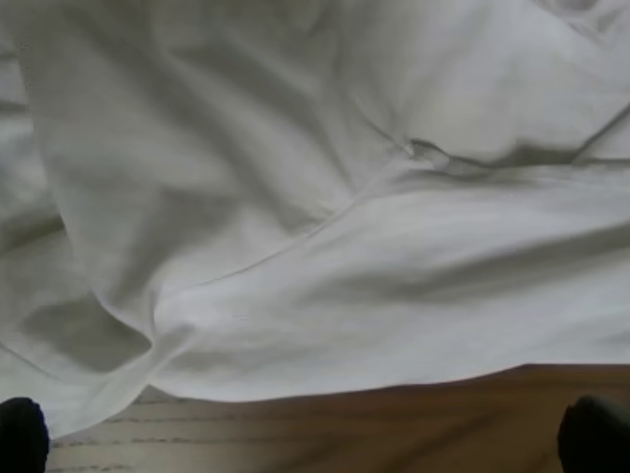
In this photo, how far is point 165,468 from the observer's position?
22.5cm

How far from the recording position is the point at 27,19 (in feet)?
0.602

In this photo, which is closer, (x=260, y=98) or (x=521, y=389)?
(x=260, y=98)

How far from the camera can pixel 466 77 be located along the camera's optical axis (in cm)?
24.9

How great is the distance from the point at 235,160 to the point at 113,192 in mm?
48

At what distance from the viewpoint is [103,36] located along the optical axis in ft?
0.621

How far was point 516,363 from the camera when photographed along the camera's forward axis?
0.264m

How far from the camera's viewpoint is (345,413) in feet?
0.823

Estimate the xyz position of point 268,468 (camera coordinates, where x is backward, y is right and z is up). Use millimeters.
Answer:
(-241, -21, -103)

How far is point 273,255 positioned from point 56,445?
0.369 feet

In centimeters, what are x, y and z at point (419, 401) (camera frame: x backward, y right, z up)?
(-26.4, 5.0, -8.0)

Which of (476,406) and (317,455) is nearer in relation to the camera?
(317,455)

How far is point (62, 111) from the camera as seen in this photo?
0.591 feet

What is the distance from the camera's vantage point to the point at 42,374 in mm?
167

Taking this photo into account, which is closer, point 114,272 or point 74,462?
point 114,272

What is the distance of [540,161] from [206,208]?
0.168 m

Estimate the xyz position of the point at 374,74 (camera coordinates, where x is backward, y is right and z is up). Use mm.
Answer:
(-234, 25, 69)

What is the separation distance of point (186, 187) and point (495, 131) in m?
0.149

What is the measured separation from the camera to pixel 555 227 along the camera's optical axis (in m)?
0.276

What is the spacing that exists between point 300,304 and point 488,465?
5.65 inches

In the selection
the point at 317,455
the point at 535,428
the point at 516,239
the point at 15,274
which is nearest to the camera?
the point at 15,274

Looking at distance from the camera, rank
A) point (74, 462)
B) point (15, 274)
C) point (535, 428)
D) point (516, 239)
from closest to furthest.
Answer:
1. point (15, 274)
2. point (74, 462)
3. point (516, 239)
4. point (535, 428)

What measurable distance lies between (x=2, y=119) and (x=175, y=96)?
6.0 cm
